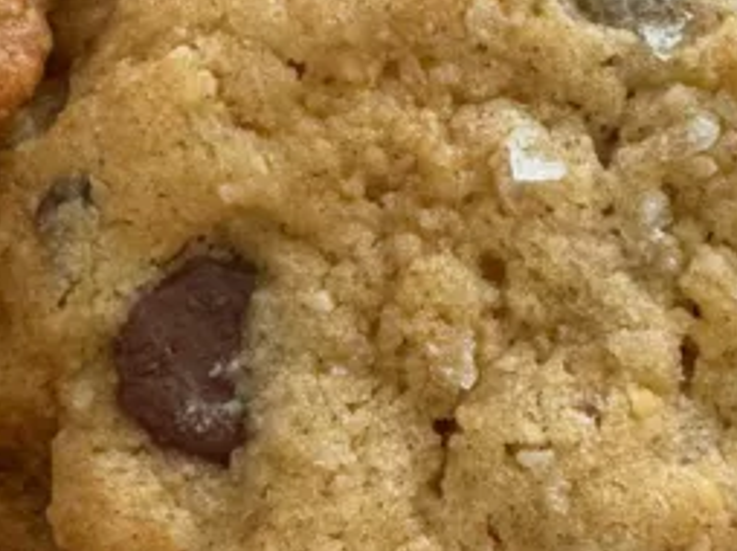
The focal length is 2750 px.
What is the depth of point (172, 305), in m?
0.20
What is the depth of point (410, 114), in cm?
20.2
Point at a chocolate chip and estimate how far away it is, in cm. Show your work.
Location: (190, 358)
Edge pixels: (178, 450), (198, 256)
Apparent size = sqrt((198 - 178)^2 + (450 - 256)^2) = 195 px
True size ≈ 1.4 cm
Distance from the camera = focal length * true size / apparent size = 2750 * 1.4 / 195 = 19.7 cm
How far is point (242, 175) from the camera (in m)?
0.20
